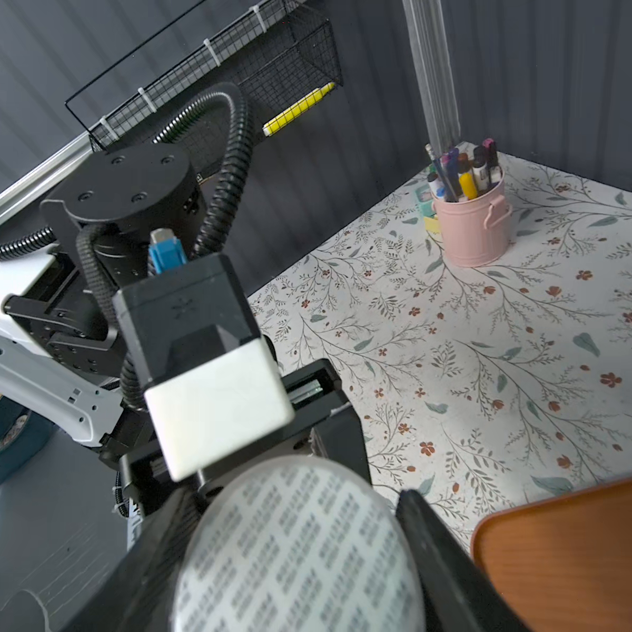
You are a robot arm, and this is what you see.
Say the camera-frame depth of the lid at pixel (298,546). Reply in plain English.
Approximately 2.9 inches.

